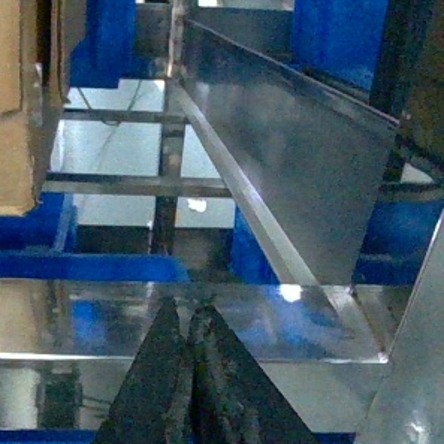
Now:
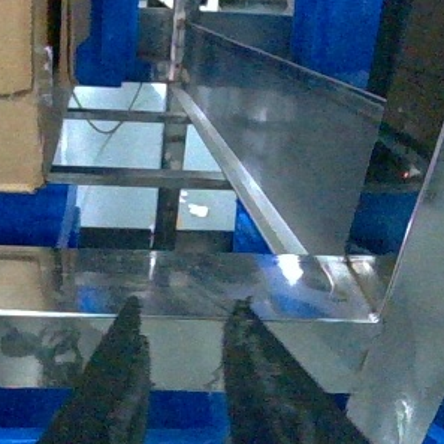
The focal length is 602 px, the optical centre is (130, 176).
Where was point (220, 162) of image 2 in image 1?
[219, 168]
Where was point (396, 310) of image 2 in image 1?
[407, 350]
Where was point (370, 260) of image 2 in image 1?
[378, 292]
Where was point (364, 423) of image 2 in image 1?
out of view
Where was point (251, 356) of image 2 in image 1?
on the gripper
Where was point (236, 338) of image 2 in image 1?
on the gripper
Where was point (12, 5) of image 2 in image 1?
out of view
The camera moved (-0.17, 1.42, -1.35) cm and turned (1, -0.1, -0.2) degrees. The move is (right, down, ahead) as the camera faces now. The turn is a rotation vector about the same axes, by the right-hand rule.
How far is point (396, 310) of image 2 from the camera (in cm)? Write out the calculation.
In image 1: (407, 350)
Lens distortion: small
With the camera's turn undone = (407, 350) rotated by (-1, 0.1, 0.2) degrees = (409, 363)
Shift in y = 363 - 310 = 53 px
Pixels from centre = 363 - 176 = 187 px
Depth = (focal length * move down - pixels from centre * move ahead) / shift = (602 * 1.42 - 187 * (-1.35)) / 53 = (854.84 - (-252.45)) / 53 = 1107.29 / 53 = 20.9 cm
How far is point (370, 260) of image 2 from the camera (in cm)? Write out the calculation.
In image 1: (378, 292)
Lens distortion: small
With the camera's turn undone = (378, 292) rotated by (-1, 0.1, 0.2) degrees = (380, 304)
Shift in y = 304 - 260 = 44 px
Pixels from centre = 304 - 176 = 128 px
Depth = (focal length * move down - pixels from centre * move ahead) / shift = (602 * 1.42 - 128 * (-1.35)) / 44 = (854.84 - (-172.8)) / 44 = 1027.64 / 44 = 23.4 cm
